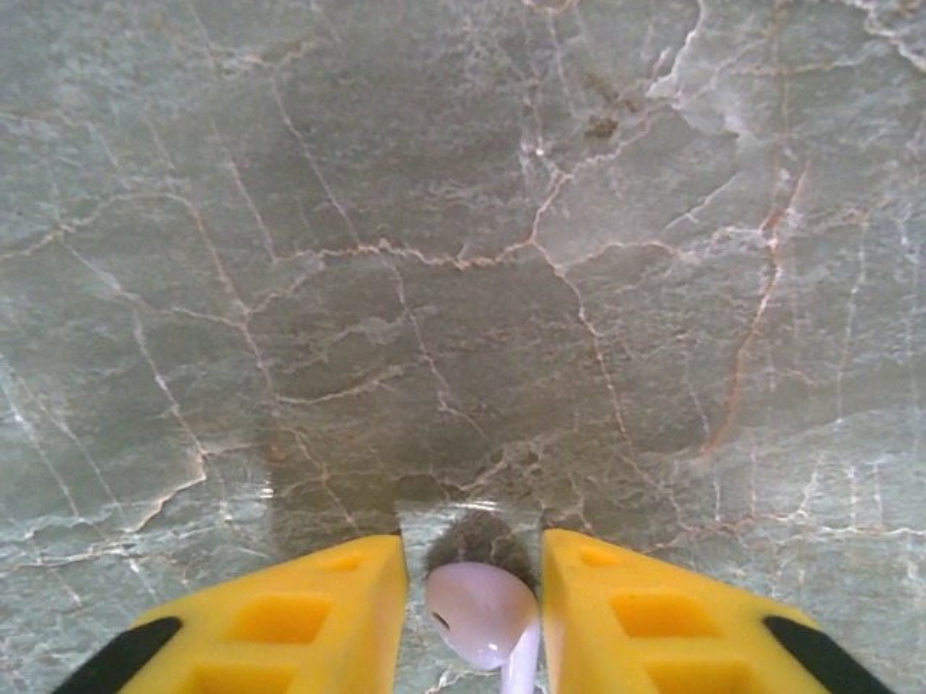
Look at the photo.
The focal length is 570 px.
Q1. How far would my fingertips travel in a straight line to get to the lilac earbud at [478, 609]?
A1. 0.8cm from the fingertips.

